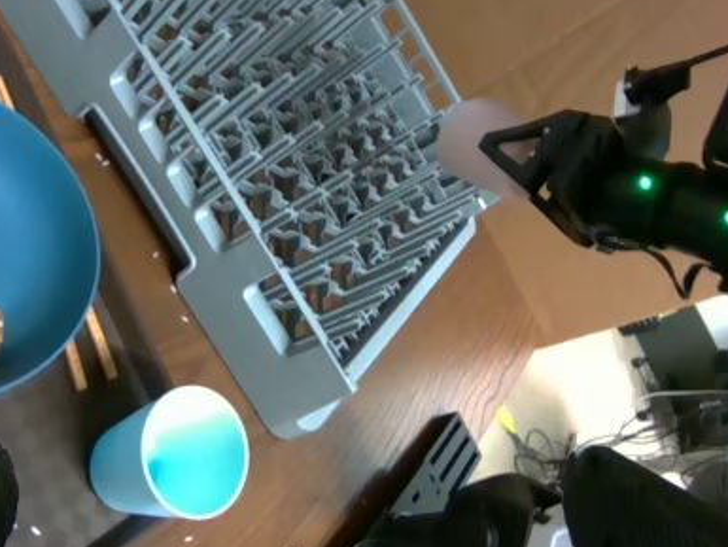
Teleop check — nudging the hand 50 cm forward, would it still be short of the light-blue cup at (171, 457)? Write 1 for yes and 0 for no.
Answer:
0
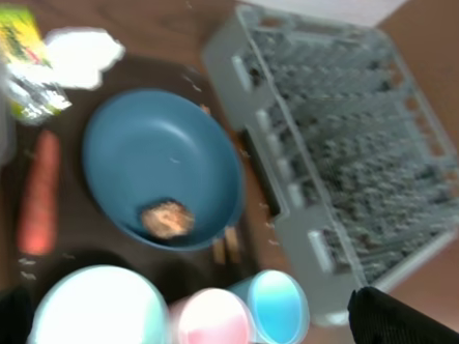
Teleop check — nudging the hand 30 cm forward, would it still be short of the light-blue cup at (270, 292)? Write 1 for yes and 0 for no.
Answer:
0
